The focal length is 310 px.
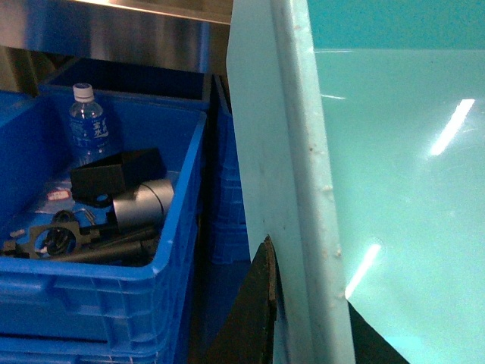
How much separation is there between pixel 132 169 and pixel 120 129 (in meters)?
0.137

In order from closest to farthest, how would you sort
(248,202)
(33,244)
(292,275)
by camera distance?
(292,275) < (248,202) < (33,244)

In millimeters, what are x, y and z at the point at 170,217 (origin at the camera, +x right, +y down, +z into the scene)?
(-94, 36, 368)

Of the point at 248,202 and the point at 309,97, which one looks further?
the point at 248,202

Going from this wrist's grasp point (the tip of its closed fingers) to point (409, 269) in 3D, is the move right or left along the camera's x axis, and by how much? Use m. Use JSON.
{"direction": "right", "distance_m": 0.073}

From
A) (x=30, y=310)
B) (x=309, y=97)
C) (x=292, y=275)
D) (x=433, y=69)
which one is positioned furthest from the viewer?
(x=30, y=310)

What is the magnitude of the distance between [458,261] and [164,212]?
18.70 inches

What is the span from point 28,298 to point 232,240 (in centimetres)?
54.5

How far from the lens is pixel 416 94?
0.177m

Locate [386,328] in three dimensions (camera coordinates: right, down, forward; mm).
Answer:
(66, 68, 147)

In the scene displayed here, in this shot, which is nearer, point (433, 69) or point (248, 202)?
point (248, 202)

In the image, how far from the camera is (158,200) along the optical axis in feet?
1.822

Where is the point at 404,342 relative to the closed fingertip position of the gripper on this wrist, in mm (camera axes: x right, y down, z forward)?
(67, 53, 48)

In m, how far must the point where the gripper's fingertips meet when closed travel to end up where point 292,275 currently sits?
0.022

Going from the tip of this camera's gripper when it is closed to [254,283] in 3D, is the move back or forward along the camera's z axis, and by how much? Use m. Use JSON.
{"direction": "back", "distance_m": 0.024}

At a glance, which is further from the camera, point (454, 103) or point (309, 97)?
point (454, 103)

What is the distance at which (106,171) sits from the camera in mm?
487

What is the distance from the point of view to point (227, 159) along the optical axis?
26.50 inches

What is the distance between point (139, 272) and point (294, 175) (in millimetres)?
277

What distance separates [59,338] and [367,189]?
402 millimetres

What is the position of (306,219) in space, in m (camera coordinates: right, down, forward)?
(0.012, 0.006, 0.062)

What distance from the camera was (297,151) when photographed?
59 mm

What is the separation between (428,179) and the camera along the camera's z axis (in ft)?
0.550

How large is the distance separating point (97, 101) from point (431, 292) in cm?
61.4

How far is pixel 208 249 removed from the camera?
34.24 inches

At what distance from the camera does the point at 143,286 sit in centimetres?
30.5

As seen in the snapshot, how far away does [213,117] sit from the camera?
70.7 cm
